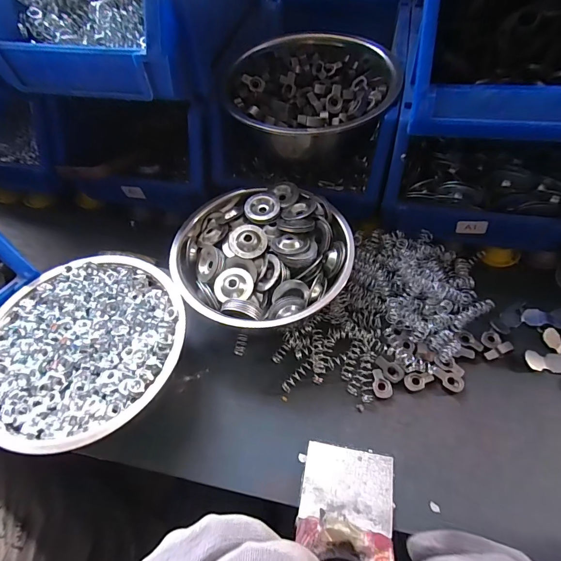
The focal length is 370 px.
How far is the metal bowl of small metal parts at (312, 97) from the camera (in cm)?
44.3
